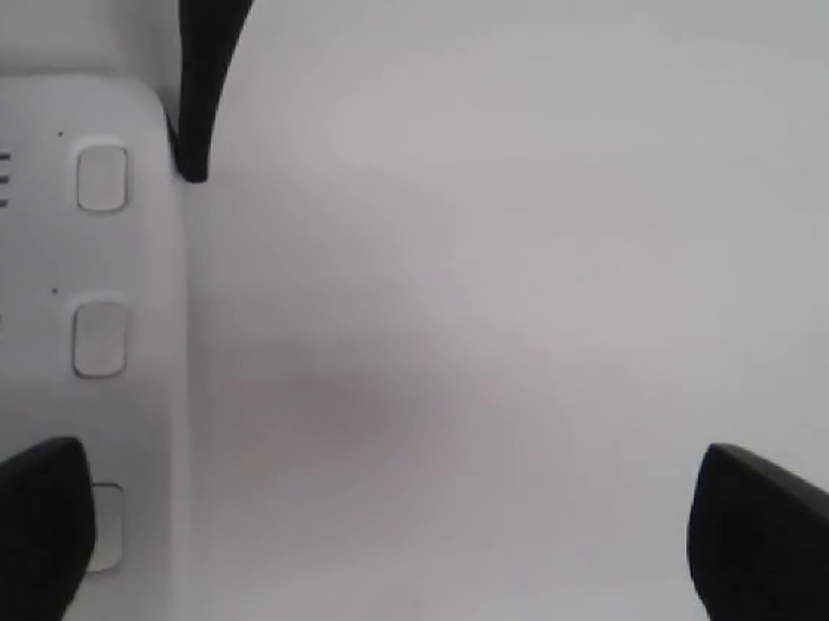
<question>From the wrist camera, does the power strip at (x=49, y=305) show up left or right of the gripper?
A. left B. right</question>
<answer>A.</answer>
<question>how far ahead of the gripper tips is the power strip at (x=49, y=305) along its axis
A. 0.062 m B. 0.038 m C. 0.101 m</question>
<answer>A.</answer>
